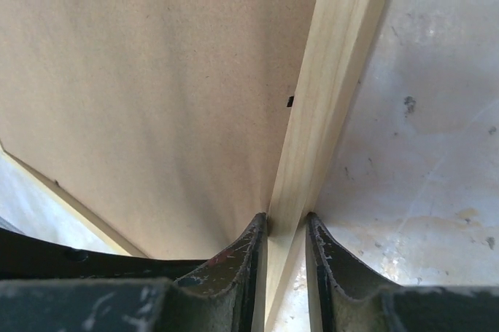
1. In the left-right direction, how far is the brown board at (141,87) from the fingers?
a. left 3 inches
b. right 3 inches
a.
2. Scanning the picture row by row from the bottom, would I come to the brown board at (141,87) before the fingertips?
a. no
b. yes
a.
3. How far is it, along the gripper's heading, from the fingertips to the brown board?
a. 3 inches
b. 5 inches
a.
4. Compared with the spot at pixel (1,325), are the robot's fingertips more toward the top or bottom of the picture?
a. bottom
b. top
b.
